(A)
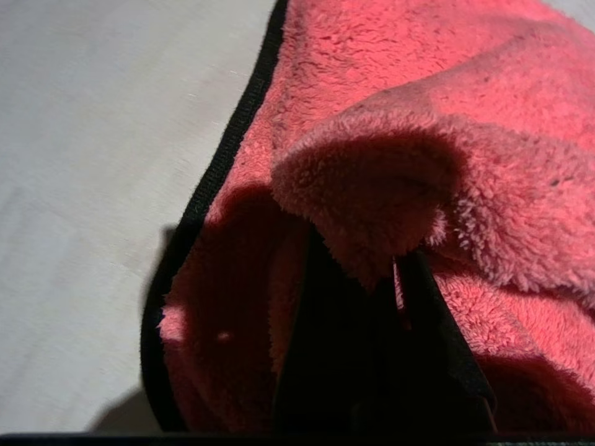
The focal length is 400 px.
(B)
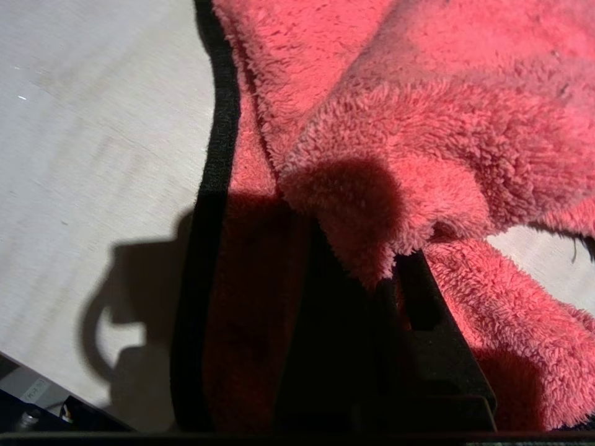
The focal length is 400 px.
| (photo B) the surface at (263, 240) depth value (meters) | 0.13 |
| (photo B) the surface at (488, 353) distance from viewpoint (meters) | 0.12 |
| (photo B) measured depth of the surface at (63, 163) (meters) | 0.14 |
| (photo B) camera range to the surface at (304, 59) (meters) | 0.12 |
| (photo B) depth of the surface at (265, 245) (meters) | 0.13 |
